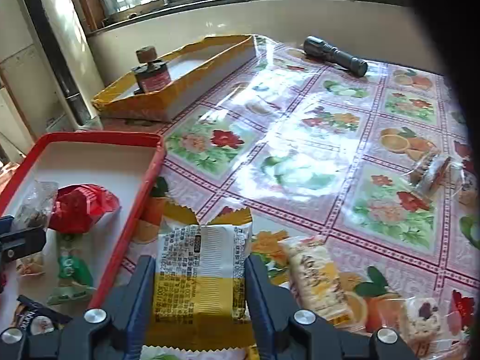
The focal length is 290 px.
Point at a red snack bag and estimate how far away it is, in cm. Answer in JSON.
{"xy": [81, 206], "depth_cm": 23.5}
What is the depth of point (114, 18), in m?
1.738
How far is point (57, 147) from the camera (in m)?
0.368
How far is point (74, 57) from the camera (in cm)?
165.6
